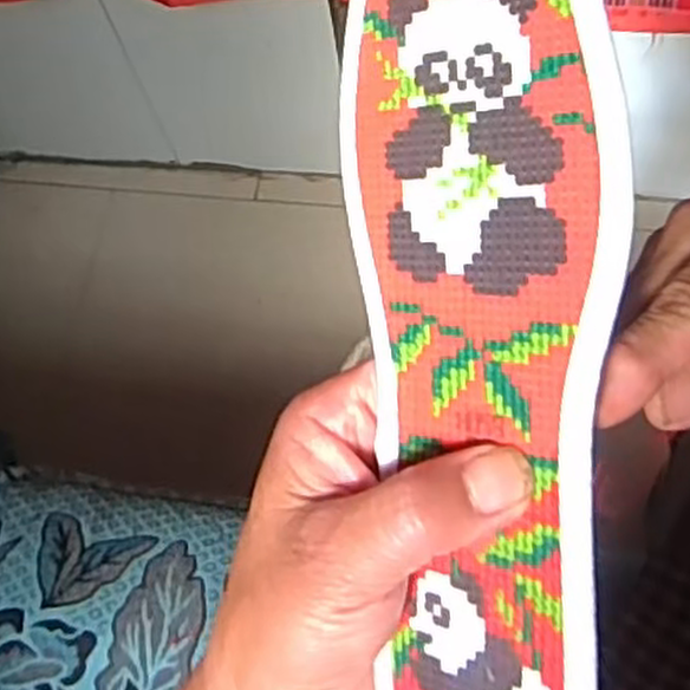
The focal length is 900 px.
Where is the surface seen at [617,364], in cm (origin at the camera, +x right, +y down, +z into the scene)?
(6.3, 0.4, 20.9)

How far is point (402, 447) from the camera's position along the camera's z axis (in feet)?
0.76

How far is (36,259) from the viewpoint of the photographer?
129.5 centimetres

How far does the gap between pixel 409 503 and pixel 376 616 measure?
0.03m

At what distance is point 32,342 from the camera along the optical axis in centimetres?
129.0

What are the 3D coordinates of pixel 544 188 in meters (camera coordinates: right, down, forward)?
(0.044, -0.035, 0.195)

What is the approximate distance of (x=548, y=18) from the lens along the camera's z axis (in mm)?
187

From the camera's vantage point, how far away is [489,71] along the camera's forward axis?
199 mm

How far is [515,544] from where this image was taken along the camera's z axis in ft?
0.70

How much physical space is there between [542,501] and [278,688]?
81 millimetres

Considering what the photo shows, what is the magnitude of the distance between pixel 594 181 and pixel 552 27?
0.04 metres

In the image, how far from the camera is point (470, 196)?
0.682ft

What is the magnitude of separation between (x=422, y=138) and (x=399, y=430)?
7.3 cm

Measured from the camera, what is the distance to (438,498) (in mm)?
202

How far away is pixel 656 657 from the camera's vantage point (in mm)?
514

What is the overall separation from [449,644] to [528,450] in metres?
0.06

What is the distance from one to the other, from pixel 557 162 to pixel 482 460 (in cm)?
6.9

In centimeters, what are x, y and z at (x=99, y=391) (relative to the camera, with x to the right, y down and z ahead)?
(-34.0, 6.0, 128.8)
